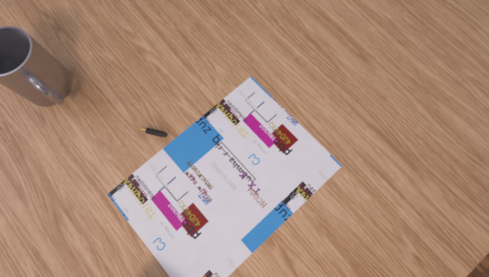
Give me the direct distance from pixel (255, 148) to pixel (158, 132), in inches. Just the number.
6.1
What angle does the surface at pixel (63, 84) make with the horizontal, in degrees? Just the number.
90
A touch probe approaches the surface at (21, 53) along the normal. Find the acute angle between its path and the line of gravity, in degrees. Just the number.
90
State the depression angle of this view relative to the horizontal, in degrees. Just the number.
73
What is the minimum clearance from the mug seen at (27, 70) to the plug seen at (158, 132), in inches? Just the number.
4.7
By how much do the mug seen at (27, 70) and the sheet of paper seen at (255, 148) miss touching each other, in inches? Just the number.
5.9
